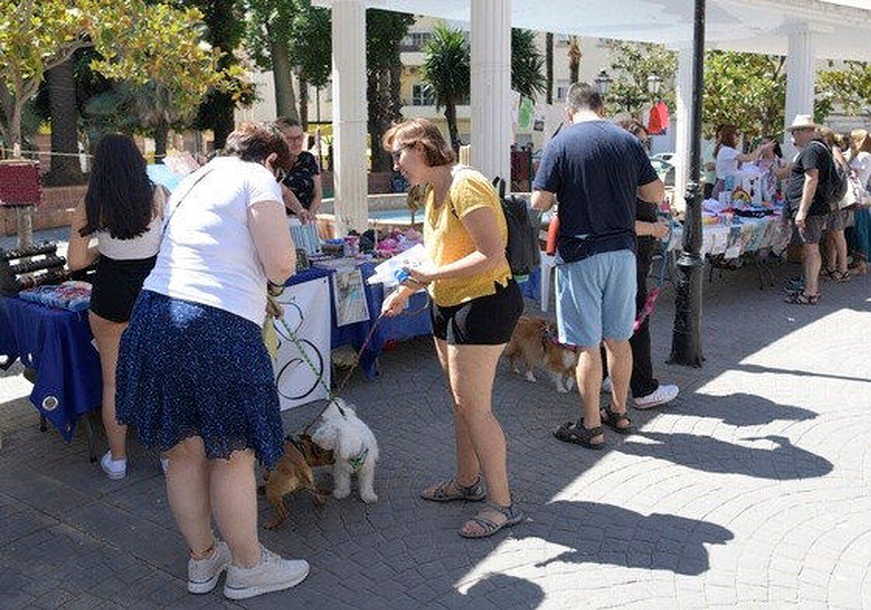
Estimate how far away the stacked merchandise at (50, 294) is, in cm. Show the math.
Opposite edges: (19, 292), (90, 300)
Real size: about 39.9 cm
Apparent size = sqrt((90 - 19)^2 + (300 - 292)^2) = 71 px
Focal length: about 900 px
Depth = focal length * real size / apparent size = 900 * 39.9 / 71 = 505.8 cm
